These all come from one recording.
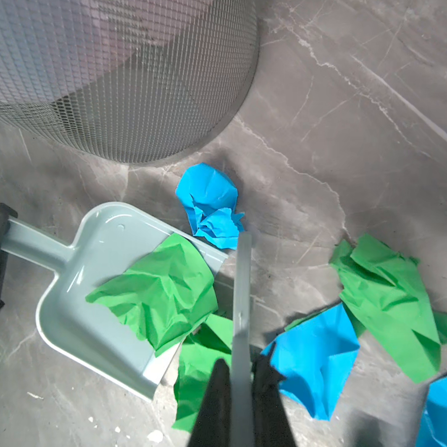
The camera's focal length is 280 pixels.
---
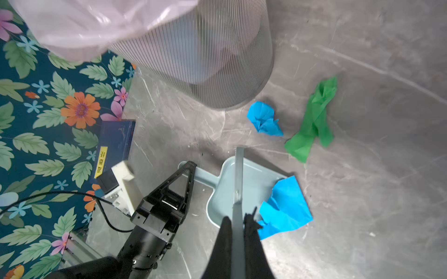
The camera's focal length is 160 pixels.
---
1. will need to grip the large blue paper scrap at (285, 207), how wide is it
7.7 cm
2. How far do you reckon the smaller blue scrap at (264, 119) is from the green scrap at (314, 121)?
9.0 cm
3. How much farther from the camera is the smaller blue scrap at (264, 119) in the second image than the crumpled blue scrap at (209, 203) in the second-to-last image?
7.6 cm
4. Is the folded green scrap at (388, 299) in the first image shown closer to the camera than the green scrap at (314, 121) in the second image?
yes
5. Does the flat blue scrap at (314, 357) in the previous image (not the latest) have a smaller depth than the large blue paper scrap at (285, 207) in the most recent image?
yes
